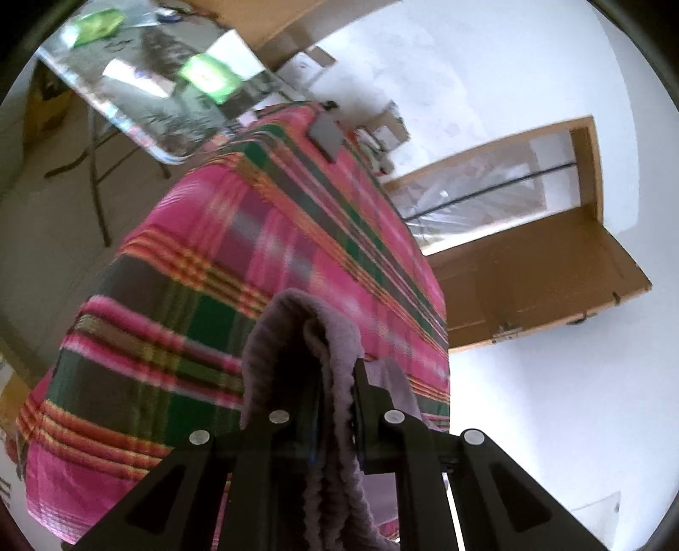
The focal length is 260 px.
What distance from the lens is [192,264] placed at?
17.5 cm

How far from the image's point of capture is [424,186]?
1.708 metres

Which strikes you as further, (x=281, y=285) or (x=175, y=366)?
(x=281, y=285)

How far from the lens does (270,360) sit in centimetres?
11.6

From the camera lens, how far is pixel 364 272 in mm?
403

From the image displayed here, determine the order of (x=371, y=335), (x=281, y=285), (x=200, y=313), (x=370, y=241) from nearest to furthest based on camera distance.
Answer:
(x=200, y=313), (x=281, y=285), (x=371, y=335), (x=370, y=241)

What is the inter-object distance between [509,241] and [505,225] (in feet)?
0.742

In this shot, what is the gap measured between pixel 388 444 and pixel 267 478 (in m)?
0.038

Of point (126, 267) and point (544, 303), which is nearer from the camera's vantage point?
point (126, 267)

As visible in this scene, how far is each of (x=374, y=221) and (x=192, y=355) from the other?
428 mm

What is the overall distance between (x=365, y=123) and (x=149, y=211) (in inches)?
44.04

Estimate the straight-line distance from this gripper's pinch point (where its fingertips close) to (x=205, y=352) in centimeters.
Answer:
10.1

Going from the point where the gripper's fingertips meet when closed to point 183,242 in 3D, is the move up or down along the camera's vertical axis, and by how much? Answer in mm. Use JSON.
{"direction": "up", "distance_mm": 77}

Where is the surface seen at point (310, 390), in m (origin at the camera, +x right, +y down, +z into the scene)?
(-0.010, 0.035, 0.094)

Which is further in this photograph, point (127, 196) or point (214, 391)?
point (127, 196)

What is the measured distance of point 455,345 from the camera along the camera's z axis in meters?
1.334

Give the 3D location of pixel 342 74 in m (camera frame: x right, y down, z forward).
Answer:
(0.035, -1.173, 0.992)

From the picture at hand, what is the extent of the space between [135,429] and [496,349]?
71.35 inches

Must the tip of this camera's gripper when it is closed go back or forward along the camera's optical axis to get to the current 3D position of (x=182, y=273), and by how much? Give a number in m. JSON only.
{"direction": "forward", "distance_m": 0.036}

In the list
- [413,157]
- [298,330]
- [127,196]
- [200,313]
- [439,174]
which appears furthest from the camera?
[439,174]

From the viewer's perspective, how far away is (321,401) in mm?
96

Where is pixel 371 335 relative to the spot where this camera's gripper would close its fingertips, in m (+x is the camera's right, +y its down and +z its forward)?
(0.051, 0.019, 0.240)

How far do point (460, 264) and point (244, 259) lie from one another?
1.920 metres

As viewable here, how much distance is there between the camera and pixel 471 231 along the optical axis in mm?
1902

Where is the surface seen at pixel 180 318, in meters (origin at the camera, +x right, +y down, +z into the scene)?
(-0.108, 0.014, 0.158)

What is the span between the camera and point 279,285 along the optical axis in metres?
0.248

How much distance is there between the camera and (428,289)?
0.726m
